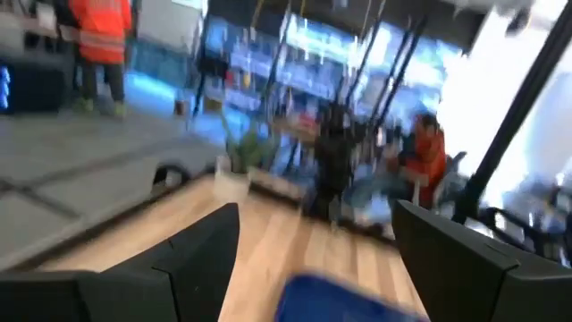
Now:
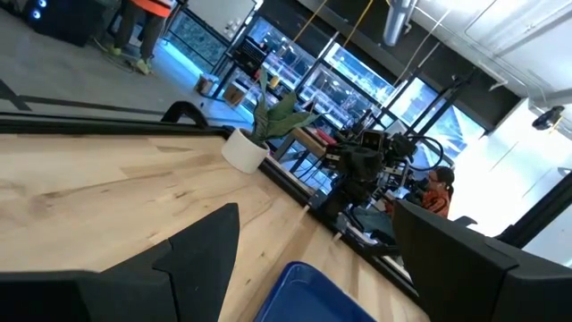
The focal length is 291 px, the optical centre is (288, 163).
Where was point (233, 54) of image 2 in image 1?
[199, 64]
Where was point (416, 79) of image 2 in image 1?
[382, 23]
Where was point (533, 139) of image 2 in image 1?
[511, 45]
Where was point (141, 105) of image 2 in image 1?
[132, 147]
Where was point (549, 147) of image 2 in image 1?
[529, 46]
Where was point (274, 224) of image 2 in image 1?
[273, 242]
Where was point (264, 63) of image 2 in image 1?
[232, 62]
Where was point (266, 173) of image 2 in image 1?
[259, 191]
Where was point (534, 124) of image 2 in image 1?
[509, 29]
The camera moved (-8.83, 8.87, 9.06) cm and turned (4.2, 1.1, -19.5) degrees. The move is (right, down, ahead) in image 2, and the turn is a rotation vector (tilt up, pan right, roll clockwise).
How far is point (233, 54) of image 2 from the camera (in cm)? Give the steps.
Match in image 1: (199, 64)
Lens distortion: small
With the camera's turn undone = (199, 64) rotated by (-4.2, -1.1, 19.5) degrees = (229, 62)
Disparity in y = 62 - 54 = 8 px, too small to triangulate
Depth by eye ≈ 463.7 cm
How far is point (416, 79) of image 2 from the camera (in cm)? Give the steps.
Match in image 1: (382, 23)
Lens distortion: small
With the camera's turn undone = (382, 23) rotated by (-4.2, -1.1, 19.5) degrees = (410, 86)
Disparity in y = 86 - 79 = 7 px, too small to triangulate
Depth by eye ≈ 449.8 cm
